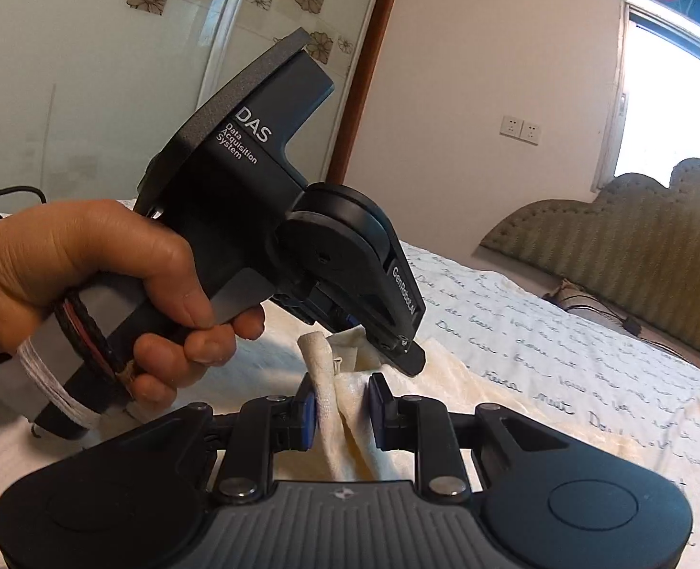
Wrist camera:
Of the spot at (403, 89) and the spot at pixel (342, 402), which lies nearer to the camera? the spot at pixel (342, 402)
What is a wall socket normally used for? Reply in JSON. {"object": "wall socket", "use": "supplying electricity to plugged-in devices"}
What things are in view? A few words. Hand, grippers, cloth, bed, headboard, wall sockets, window
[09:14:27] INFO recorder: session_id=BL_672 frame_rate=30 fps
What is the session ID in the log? The session ID is BL_672.
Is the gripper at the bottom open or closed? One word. Closed
